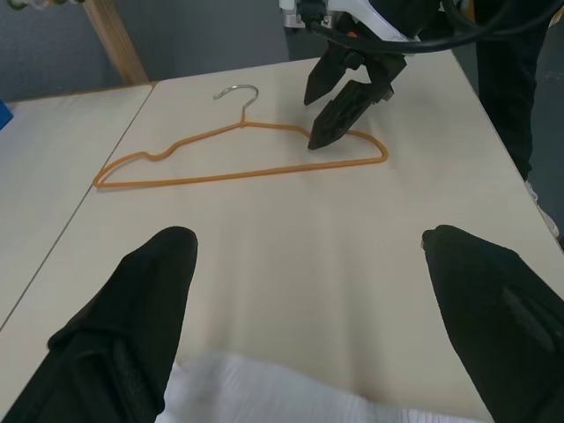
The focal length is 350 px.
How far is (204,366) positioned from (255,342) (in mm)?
32

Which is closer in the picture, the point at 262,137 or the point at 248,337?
the point at 248,337

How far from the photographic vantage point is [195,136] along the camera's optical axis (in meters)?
0.39

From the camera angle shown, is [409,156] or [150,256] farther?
[409,156]

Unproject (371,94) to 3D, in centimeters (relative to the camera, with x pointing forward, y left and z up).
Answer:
(26.4, -6.9, 9.1)

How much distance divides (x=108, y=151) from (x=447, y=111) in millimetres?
361

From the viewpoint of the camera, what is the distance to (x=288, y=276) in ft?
0.78

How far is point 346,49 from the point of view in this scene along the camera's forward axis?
0.27 m

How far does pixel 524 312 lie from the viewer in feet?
0.20

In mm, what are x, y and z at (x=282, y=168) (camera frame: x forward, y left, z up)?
(310, -1, 40)

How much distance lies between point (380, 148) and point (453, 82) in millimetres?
130

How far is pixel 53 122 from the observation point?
48.8 cm

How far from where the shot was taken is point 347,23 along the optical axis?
24.1 cm

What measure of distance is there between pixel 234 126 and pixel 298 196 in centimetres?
14.0

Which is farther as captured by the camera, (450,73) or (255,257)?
(450,73)

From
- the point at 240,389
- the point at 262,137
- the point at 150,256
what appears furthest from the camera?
the point at 262,137

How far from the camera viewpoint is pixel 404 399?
0.17 metres

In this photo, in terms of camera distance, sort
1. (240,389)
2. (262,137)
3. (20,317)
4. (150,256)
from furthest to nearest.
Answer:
(262,137)
(20,317)
(240,389)
(150,256)

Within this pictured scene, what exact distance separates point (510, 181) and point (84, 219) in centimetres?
36.1

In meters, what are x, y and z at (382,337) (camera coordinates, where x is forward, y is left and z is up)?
(0.198, -0.058, -0.071)

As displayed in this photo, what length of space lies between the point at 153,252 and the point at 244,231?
19.1 cm

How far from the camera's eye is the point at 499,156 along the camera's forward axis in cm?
27.7

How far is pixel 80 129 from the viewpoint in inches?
17.73
